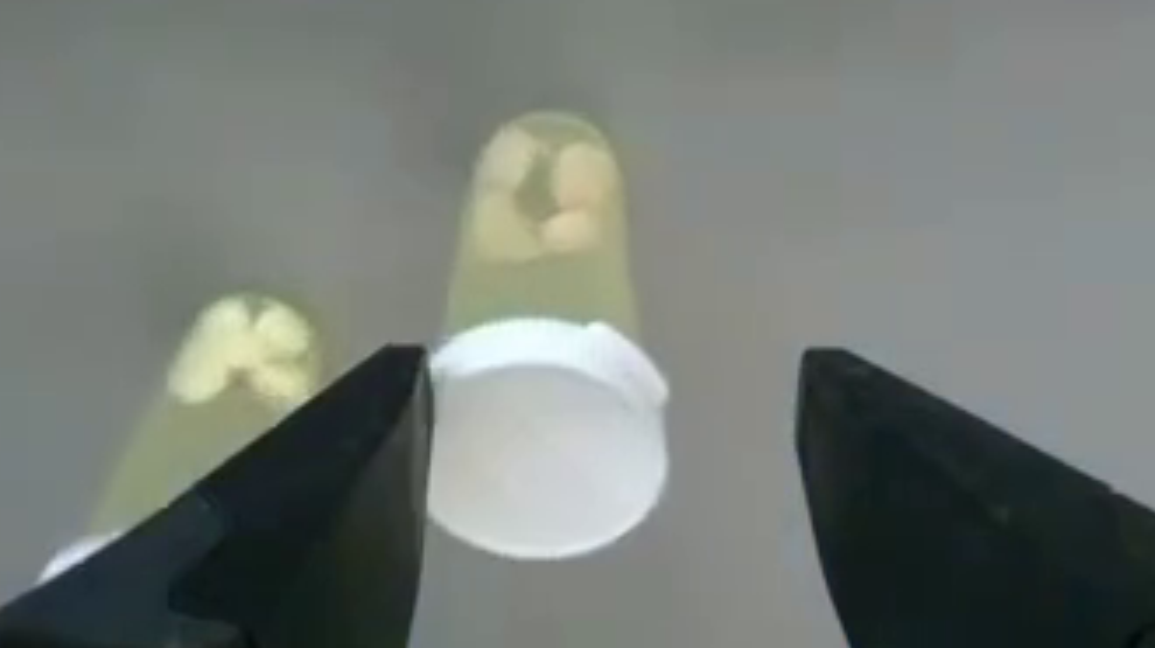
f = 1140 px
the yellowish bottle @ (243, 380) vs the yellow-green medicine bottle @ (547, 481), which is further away the yellowish bottle
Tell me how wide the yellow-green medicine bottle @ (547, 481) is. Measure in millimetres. 18 millimetres
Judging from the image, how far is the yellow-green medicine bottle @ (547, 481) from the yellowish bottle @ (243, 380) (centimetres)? 7.2 centimetres
